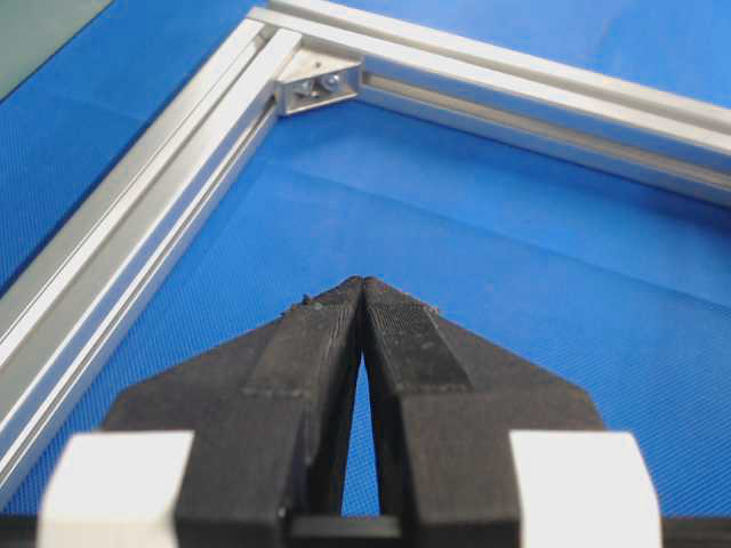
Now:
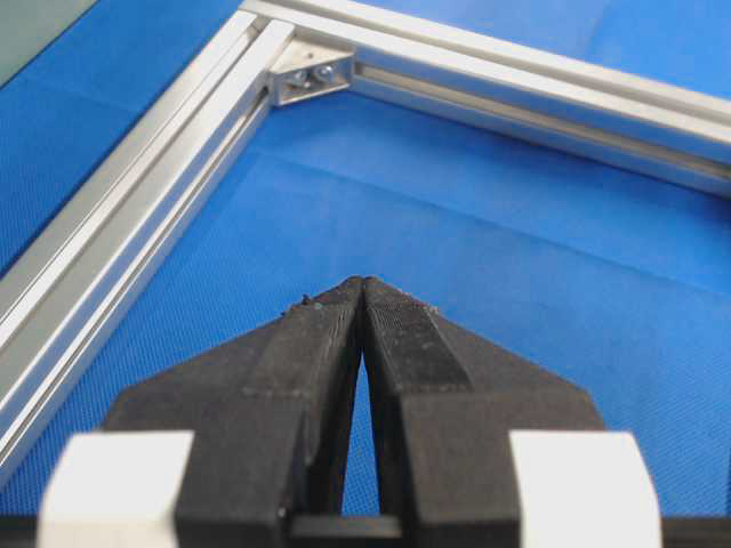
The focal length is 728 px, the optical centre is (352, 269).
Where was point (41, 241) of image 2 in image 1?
[50, 250]
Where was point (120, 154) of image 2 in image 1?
[128, 163]
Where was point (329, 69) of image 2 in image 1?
[336, 78]
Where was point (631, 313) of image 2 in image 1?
[634, 324]
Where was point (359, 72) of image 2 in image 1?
[366, 81]
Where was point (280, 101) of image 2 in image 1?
[287, 110]
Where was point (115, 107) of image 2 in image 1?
[123, 115]
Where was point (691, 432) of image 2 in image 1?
[694, 443]
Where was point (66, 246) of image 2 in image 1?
[75, 254]
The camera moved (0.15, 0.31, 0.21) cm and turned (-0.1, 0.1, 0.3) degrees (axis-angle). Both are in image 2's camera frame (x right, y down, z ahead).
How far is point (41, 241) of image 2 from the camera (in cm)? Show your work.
In image 1: (50, 250)
Lens distortion: small
Corrected for the turn = (50, 250) rotated by (0.1, -0.1, -0.3) degrees = (48, 250)
Shift in y = 250 − 241 = 9 px, too small to triangulate
Estimated depth ≈ 24.8 cm
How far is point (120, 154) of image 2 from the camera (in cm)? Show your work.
In image 1: (128, 163)
Lens distortion: small
Corrected for the turn = (128, 163) rotated by (0.1, -0.1, -0.3) degrees = (126, 163)
Shift in y = 163 − 154 = 9 px, too small to triangulate
Estimated depth ≈ 27.7 cm
